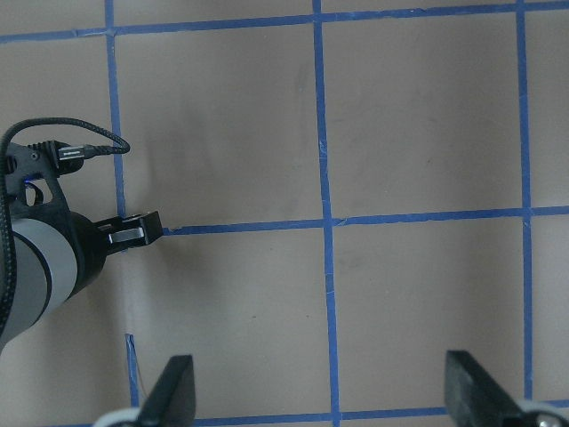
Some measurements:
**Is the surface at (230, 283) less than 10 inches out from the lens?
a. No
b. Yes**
a.

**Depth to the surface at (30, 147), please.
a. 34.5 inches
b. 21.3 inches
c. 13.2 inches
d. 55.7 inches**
c.

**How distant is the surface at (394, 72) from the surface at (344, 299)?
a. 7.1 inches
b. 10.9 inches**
b.

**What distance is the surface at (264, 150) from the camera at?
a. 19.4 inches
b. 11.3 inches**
a.

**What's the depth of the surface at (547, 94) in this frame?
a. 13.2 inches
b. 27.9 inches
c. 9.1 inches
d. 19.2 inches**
d.

